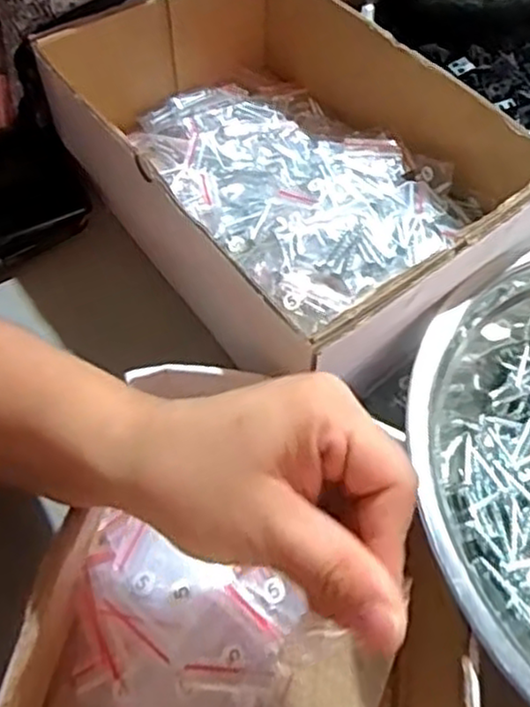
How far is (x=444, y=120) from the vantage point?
0.425 m

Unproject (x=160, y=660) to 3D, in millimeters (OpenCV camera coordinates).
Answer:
(-44, 123, 348)

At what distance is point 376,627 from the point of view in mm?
241

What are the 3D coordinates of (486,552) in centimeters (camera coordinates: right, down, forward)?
(10.9, 8.9, 37.2)

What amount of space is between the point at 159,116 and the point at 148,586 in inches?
12.47

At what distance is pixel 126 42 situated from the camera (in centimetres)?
44.5

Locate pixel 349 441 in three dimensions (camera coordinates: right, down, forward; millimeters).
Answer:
(29, 26, 251)

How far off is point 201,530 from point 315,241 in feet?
0.642

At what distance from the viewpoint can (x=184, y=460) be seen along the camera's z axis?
261mm

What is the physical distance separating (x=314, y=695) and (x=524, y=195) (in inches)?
9.97

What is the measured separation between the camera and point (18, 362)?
0.301 metres

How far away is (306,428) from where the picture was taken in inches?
9.94

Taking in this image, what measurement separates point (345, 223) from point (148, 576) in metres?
0.207

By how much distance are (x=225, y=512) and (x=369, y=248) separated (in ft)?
0.631

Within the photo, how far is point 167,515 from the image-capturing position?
10.57 inches

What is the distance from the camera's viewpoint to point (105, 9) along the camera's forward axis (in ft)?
1.419

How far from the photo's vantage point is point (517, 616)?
362mm
